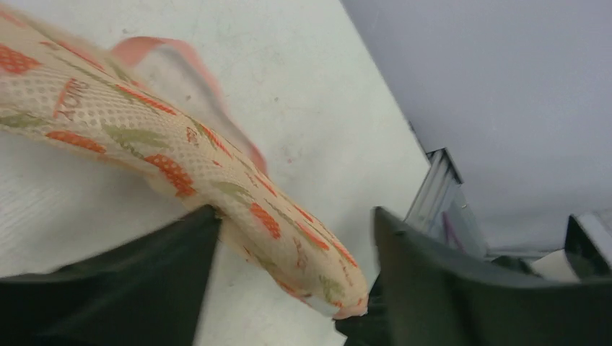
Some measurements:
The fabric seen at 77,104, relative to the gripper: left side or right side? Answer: Left.
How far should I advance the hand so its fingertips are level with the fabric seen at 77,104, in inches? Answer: 0.6 in.
